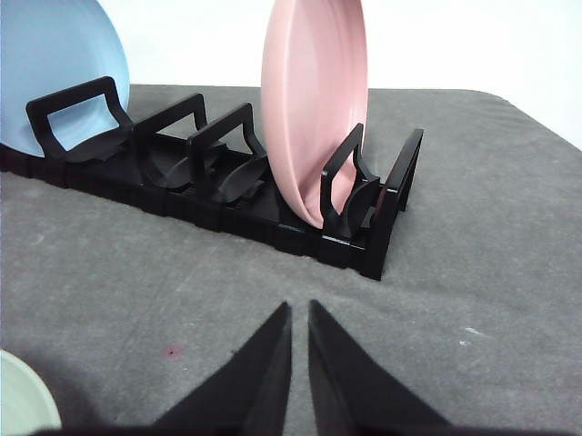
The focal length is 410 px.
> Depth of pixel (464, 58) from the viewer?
67.4 cm.
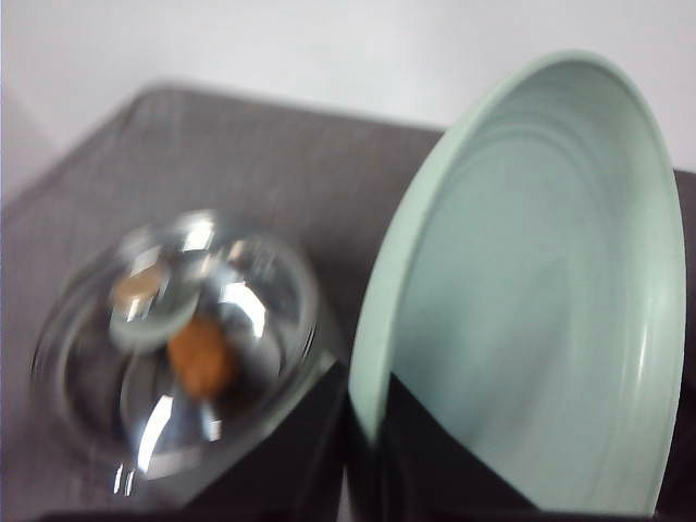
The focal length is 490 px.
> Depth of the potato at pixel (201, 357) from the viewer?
43.0 cm.
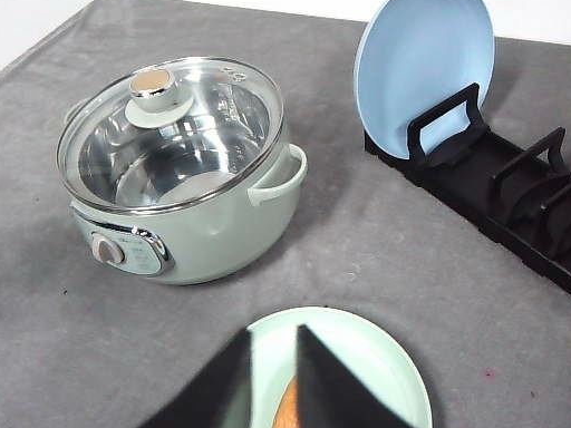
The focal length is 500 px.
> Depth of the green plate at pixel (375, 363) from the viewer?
46.1 cm.
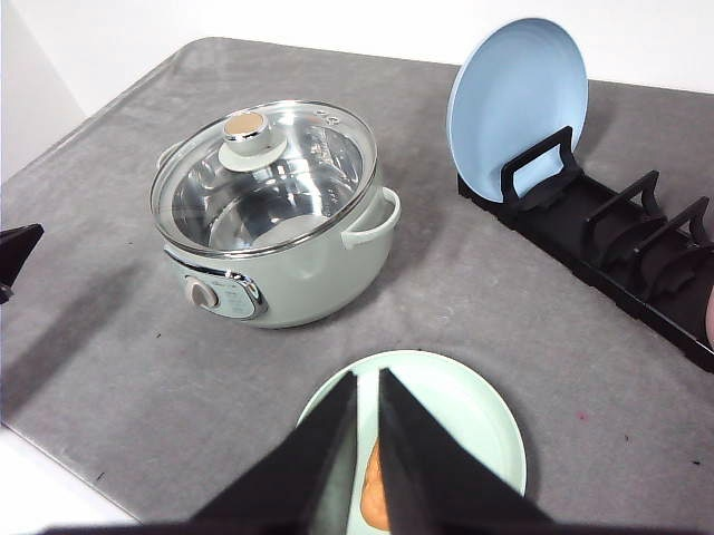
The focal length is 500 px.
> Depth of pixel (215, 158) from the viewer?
57.8 cm.
